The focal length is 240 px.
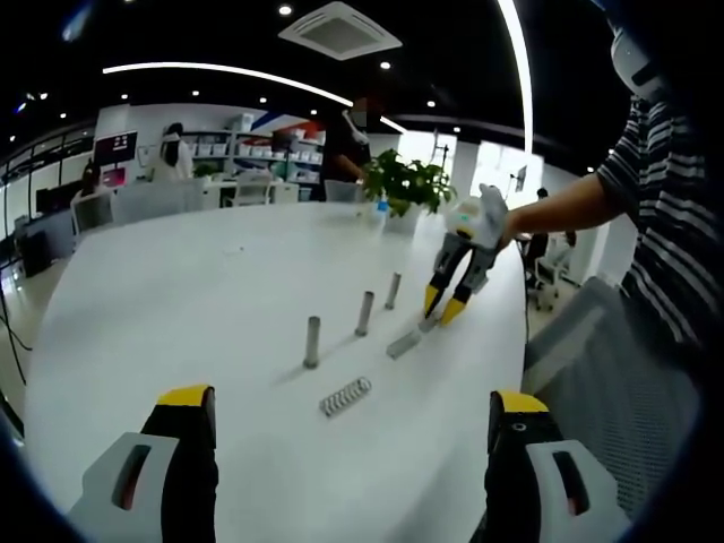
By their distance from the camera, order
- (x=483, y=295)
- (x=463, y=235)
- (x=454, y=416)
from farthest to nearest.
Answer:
(x=483, y=295) > (x=463, y=235) > (x=454, y=416)

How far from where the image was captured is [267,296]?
0.342 m

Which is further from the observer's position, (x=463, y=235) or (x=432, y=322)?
(x=432, y=322)

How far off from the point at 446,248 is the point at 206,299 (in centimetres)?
36.4

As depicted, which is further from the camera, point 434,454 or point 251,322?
point 251,322

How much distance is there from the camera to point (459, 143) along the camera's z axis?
4297 mm

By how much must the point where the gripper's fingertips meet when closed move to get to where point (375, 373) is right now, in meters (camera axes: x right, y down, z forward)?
(0.015, 0.040, 0.121)

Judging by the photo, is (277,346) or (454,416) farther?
(277,346)

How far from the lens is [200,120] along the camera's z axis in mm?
3297

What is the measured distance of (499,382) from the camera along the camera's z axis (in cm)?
23.4

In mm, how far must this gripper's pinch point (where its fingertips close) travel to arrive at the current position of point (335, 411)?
90

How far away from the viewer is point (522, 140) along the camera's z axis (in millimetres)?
3397

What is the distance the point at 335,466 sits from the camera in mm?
137

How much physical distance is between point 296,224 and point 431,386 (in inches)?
28.35

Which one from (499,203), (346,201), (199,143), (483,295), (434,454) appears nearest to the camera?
(434,454)

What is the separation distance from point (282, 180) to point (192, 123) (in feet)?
8.569

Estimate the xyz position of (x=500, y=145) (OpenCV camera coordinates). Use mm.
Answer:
(3001, -2832, 3751)

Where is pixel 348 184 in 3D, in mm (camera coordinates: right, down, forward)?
(-56, -633, 1495)

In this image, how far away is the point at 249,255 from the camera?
48.2cm

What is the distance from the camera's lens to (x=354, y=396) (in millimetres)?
201

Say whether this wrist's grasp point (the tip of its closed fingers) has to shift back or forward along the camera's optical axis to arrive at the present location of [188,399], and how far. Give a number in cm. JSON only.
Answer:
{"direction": "back", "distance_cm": 4.0}

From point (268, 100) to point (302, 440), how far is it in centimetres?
596.0

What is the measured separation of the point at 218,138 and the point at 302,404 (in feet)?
18.112

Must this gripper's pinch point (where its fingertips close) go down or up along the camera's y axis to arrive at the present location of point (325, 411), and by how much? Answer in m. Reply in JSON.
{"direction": "down", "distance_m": 0.054}

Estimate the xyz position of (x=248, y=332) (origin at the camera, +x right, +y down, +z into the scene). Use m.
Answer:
(-0.132, 0.062, 0.263)

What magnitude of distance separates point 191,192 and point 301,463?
117.2cm

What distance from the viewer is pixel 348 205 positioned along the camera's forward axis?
1470 millimetres
